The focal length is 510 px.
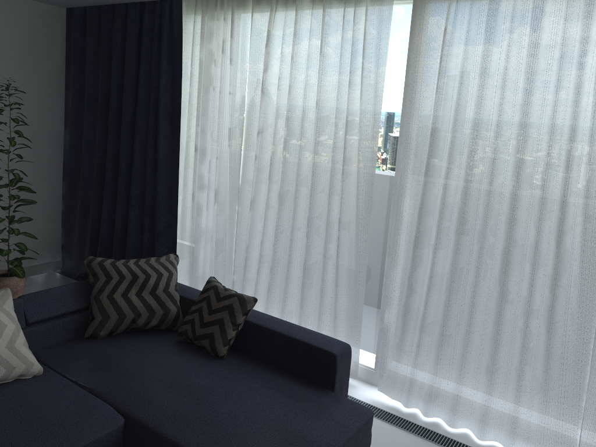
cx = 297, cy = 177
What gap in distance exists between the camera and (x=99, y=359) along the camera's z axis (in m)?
2.79

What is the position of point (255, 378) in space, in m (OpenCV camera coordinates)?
(-0.23, 1.07, 2.74)

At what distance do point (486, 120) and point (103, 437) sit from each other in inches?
95.5

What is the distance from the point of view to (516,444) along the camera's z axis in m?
2.78

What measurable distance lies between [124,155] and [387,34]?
2525mm

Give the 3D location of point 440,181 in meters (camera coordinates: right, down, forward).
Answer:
(0.83, 0.02, 2.99)

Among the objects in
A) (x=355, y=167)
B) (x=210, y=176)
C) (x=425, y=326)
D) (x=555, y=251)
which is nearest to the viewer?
(x=555, y=251)

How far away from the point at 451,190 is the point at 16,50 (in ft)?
12.8

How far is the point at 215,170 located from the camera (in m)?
4.03

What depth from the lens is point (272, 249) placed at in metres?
3.78

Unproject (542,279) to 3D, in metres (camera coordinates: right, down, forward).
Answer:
(1.29, 0.53, 2.70)

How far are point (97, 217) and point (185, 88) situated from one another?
1.58 meters

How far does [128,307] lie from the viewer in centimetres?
309

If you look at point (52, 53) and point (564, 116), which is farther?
point (52, 53)

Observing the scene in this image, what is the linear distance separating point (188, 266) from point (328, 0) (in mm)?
2403

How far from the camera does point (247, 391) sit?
2585 millimetres

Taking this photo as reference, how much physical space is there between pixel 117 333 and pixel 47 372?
52 cm

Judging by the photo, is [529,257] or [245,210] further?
[245,210]

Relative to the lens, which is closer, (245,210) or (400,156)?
(400,156)

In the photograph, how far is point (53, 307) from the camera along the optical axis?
297 cm

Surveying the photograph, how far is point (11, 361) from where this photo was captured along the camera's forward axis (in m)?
2.49

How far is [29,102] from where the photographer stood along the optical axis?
15.4 feet

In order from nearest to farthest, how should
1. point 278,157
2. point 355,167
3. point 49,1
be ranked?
point 355,167
point 278,157
point 49,1
